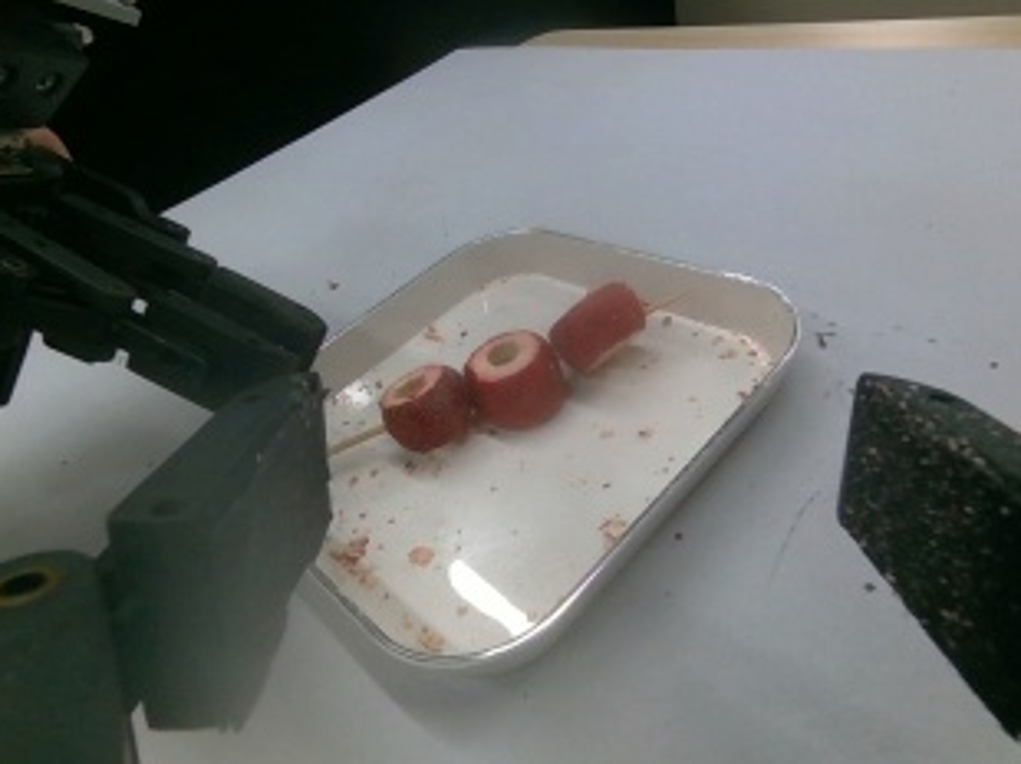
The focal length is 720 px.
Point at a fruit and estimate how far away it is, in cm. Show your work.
Pixel: (512, 370)
Endpoints: (501, 334), (531, 425)
Size in the image = sqrt((531 - 501)^2 + (425 - 334)^2) = 96 px
Real size ≈ 3.1 cm
Depth = focal length * real size / size in the image = 720 * 3.1 / 96 = 23.2 cm
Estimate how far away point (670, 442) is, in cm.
19.9
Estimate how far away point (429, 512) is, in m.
0.205
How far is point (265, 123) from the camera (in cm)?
116.8
